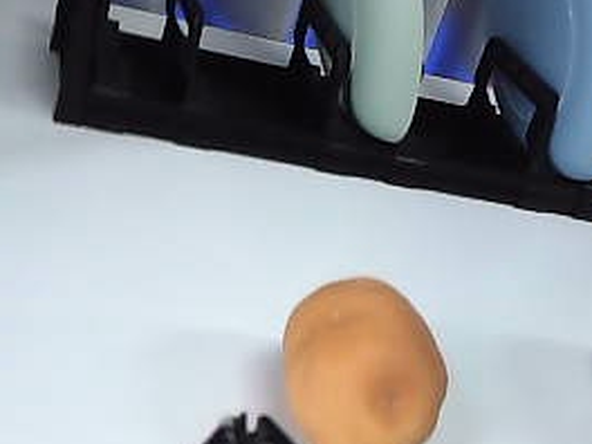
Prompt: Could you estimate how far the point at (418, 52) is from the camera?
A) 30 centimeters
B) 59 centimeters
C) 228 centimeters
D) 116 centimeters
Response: B)

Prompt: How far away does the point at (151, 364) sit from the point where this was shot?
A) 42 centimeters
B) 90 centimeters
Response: A)

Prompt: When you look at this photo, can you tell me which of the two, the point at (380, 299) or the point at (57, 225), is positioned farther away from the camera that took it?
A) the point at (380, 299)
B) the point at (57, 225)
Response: B)

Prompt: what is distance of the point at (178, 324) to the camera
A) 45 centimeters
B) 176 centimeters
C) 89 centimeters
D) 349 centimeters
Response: A)

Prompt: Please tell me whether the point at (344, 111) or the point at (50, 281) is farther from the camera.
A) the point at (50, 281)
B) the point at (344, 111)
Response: B)

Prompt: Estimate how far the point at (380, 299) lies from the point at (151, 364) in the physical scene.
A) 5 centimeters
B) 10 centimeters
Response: B)

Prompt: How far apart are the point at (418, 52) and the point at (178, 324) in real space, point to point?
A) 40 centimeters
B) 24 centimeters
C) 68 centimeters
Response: B)

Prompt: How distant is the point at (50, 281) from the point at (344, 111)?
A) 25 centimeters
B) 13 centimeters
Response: A)

